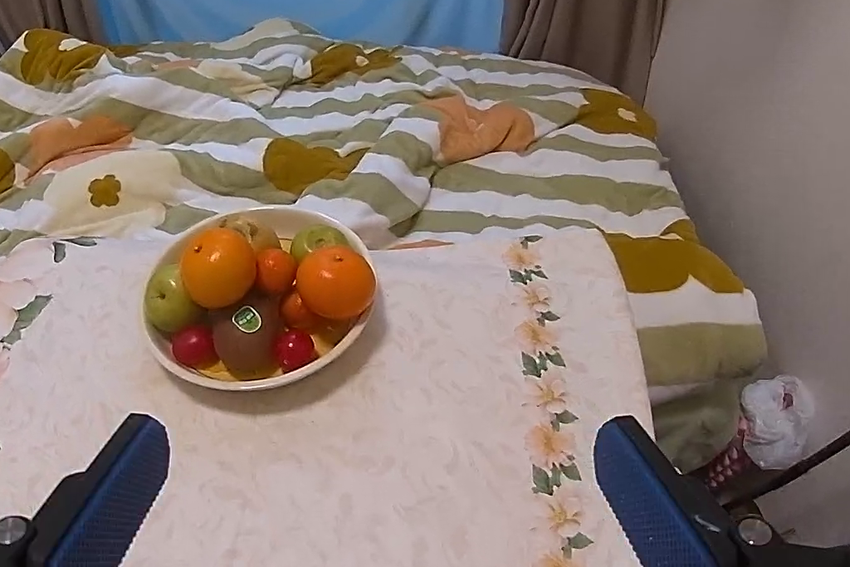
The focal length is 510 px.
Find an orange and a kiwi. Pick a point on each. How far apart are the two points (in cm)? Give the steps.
Orange: pixel (217, 266), depth: about 34.7 cm
Kiwi: pixel (245, 330), depth: about 35.9 cm
Difference in the image plane: about 4.9 cm
Depth difference = 35.9 - 34.7 = 1.2 cm
Distance = sqrt(difference in the image plane^2 + depth difference^2) = sqrt(4.9^2 + 1.2^2) = 5.0 cm
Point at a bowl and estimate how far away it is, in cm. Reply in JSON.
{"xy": [217, 375], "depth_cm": 37.5}
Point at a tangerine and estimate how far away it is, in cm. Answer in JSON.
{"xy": [277, 266], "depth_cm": 38.3}
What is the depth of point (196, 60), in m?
1.12
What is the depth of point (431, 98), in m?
1.04
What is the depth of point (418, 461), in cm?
33.9
